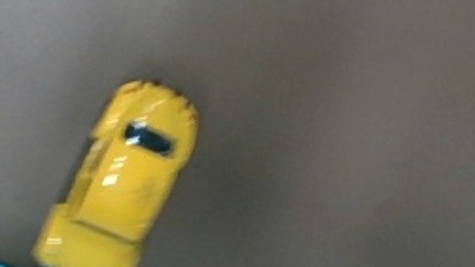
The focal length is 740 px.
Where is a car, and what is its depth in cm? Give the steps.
Location: (118, 188)
Edge pixels: (80, 165), (163, 205)
Size in the image = sqrt((163 - 80)^2 + (205 - 165)^2) = 92 px
True size: about 4.5 cm
Distance = focal length * true size / size in the image = 740 * 4.5 / 92 = 36.2 cm
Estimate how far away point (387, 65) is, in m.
0.38
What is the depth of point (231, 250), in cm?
38.9
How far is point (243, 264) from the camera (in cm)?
39.1
